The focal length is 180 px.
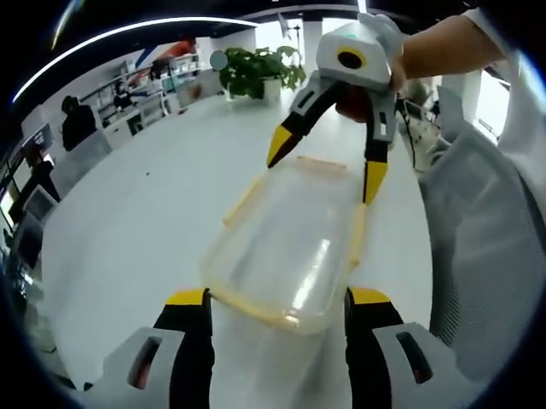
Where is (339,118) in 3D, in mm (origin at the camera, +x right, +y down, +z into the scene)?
(212, -293, 540)

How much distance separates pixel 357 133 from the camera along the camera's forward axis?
45.2cm

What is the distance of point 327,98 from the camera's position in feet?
0.58

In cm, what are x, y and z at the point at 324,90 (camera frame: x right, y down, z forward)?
(5.3, -12.8, 16.9)

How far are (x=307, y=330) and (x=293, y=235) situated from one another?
0.365ft

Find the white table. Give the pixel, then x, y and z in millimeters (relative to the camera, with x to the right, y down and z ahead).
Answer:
(145, 213), at (-243, 16, 269)

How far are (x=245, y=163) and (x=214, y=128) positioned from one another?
28.5cm

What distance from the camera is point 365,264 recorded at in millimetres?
189

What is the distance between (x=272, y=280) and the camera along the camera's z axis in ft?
0.57

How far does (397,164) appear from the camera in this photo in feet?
1.11

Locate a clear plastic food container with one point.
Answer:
[290,247]

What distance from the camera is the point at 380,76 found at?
0.12 m

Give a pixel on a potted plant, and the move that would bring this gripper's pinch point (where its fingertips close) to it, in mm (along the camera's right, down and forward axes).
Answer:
(260,72), offset (-62, -560, 436)

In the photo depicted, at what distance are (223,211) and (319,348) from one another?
221mm

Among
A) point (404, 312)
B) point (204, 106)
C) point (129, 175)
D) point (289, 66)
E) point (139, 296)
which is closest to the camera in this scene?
point (404, 312)

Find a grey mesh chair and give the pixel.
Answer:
(486,239)

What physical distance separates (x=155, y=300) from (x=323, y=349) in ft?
0.65

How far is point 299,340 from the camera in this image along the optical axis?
136mm

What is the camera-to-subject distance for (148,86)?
8.251ft

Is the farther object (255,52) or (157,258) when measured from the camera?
(255,52)

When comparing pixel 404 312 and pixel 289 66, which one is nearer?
pixel 404 312
